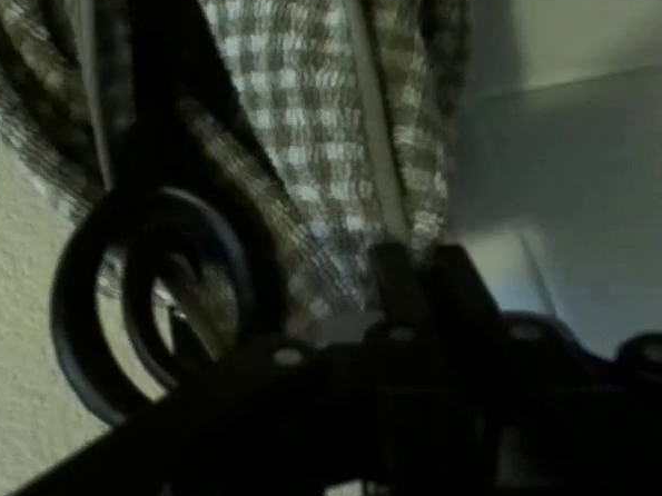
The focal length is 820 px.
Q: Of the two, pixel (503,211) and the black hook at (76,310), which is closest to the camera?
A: black hook at (76,310)
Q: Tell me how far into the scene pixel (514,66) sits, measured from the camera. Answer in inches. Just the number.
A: 12.1
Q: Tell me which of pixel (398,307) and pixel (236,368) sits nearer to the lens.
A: pixel (236,368)
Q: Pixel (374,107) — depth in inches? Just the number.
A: 7.3
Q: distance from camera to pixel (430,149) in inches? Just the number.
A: 7.2
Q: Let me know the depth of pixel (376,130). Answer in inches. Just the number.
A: 7.3
